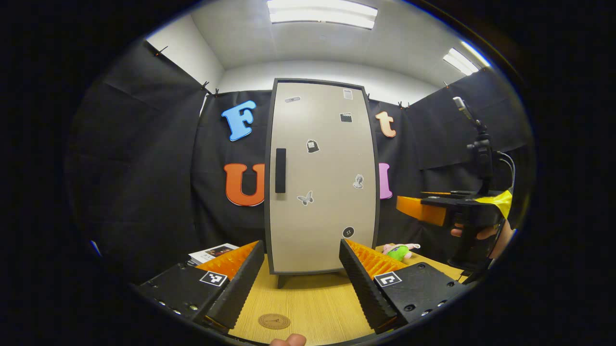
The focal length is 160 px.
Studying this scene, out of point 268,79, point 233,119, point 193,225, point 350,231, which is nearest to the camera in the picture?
point 350,231

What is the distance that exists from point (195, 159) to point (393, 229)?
1594 mm

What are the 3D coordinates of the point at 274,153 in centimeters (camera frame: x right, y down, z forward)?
(-10.1, -7.1, 47.0)

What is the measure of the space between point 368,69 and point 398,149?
120.6cm

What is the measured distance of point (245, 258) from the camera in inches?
4.17

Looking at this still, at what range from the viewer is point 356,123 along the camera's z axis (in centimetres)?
51.6

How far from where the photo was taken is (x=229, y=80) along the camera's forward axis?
51.34 inches

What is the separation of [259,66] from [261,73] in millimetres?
180

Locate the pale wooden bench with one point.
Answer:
(308, 307)

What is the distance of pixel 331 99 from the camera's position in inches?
20.52

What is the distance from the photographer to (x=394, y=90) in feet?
4.043

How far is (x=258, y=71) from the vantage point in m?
1.364

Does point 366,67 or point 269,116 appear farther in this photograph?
point 366,67

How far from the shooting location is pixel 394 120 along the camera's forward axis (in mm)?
1163

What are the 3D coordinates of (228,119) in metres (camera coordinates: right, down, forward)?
(-0.578, -0.447, 0.975)

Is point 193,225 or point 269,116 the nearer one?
point 269,116

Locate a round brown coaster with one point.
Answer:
(274, 321)

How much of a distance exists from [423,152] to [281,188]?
50.40 inches

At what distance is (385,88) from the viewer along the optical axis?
4.124ft
